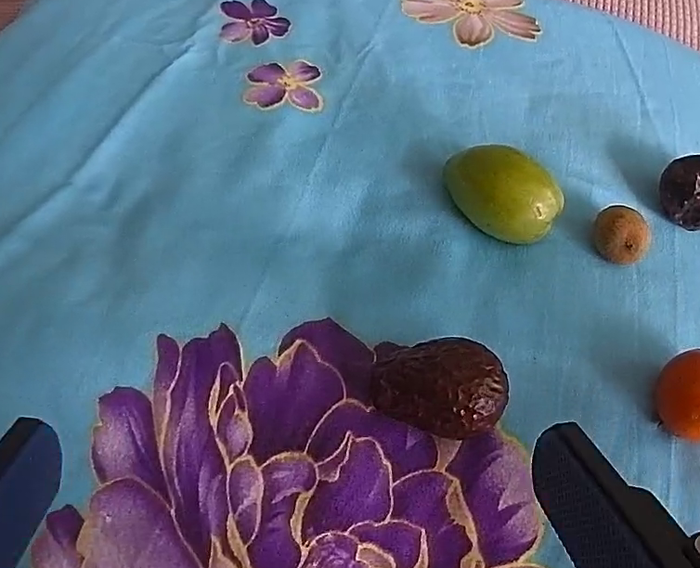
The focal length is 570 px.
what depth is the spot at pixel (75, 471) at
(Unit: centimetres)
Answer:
16.8 cm, roughly.
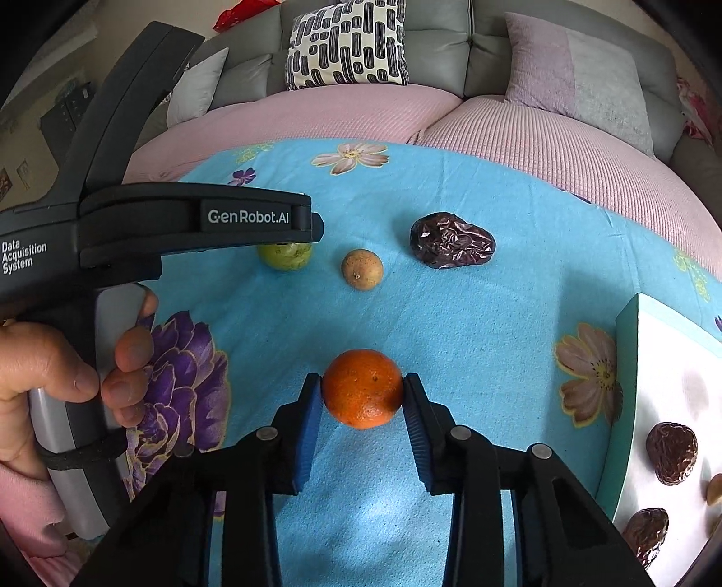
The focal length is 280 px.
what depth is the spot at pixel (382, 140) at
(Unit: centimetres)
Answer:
36.7 cm, roughly.
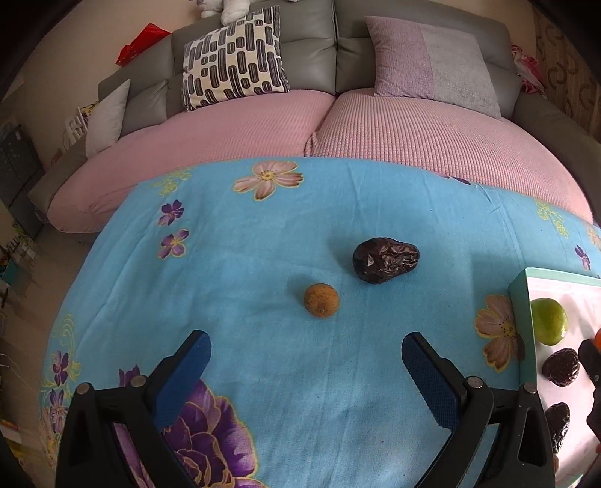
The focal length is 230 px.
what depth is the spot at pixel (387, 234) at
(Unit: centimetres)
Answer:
20.5 cm, roughly.
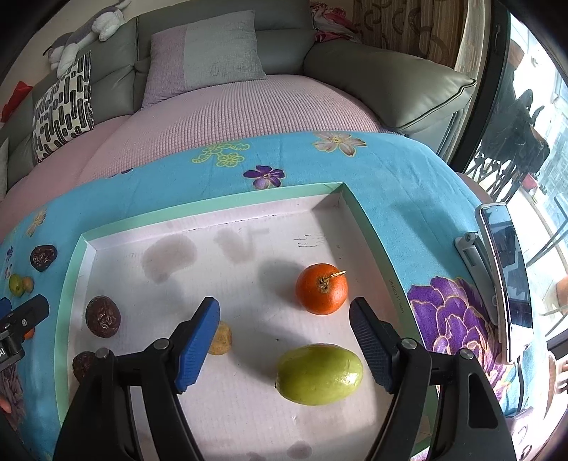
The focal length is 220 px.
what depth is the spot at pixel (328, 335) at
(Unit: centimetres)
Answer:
14.3 cm, roughly.
